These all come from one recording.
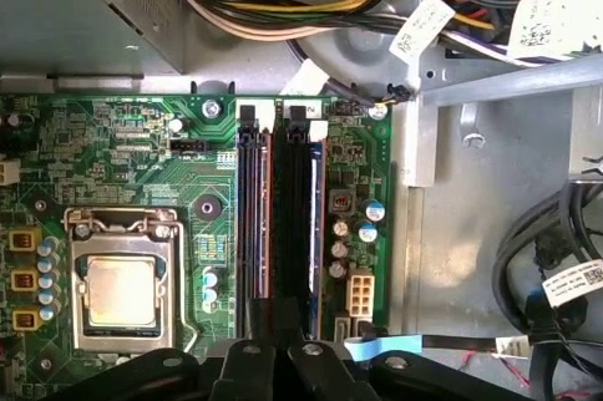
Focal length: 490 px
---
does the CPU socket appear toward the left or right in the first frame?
left
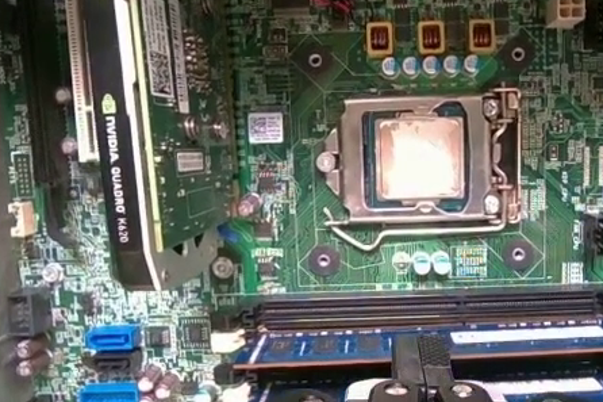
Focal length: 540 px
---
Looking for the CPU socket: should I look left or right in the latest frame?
right
